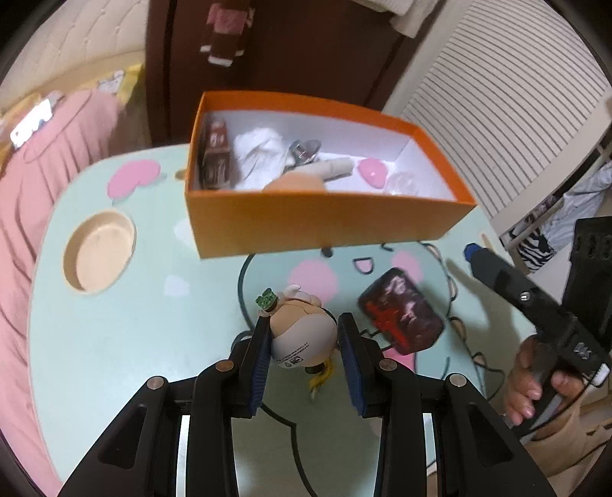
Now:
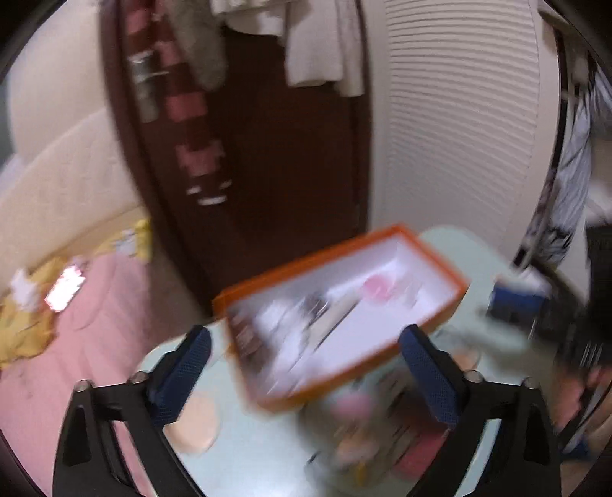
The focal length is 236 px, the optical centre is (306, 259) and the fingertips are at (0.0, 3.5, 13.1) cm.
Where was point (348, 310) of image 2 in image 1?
[335, 176]
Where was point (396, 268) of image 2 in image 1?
[394, 167]
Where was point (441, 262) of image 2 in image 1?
[448, 173]
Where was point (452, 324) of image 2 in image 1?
[438, 244]
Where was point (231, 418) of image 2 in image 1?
[148, 253]
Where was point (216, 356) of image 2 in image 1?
[162, 176]
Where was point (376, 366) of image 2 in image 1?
[351, 234]
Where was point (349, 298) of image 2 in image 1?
[340, 163]
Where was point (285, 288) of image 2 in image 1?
[276, 120]
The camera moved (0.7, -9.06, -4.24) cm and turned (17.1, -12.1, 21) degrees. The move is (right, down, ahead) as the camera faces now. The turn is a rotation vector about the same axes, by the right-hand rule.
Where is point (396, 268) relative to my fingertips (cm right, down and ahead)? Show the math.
Same point in image 1: (394, 167)
Lens distortion: too large to triangulate
Estimated depth ≈ 31.6 cm
Right of the camera ≈ 12.7 cm
Down from the camera ≈ 1.3 cm
Offset = (right, down, depth) - fingertips = (12.7, 1.3, 31.6) - (0.0, 3.5, 13.1) = (12.7, -2.2, 18.5) cm
Is that point where the fingertips would close? no
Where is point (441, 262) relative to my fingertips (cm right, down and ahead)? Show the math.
Same point in image 1: (448, 173)
Lens distortion: too large to triangulate
Estimated depth ≈ 24.0 cm
Right of the camera ≈ 15.6 cm
Down from the camera ≈ 0.3 cm
Offset = (right, down, depth) - fingertips = (15.6, 0.3, 24.0) - (0.0, 3.5, 13.1) = (15.6, -3.2, 10.9) cm
Is that point where the fingertips would close? no
